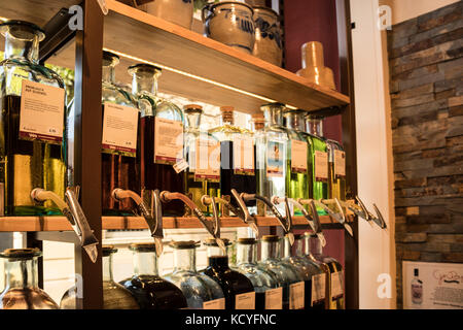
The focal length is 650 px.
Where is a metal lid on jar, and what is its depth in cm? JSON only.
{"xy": [183, 244], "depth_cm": 151.1}
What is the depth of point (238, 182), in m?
1.66
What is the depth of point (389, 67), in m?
2.60
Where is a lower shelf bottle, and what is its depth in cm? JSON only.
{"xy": [109, 289], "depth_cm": 136.2}
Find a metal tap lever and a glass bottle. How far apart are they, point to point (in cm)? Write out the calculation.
Metal tap lever: pixel (71, 217), depth ≈ 115.8 cm
Glass bottle: pixel (111, 155), depth ≈ 135.6 cm
Offset in the image plane ≈ 11.9 cm
Depth offset = 135.6 - 115.8 = 19.8 cm
Total distance = √(offset in the image plane² + depth offset²) = √(11.9² + 19.8²) = 23.1 cm
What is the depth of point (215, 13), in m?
1.72
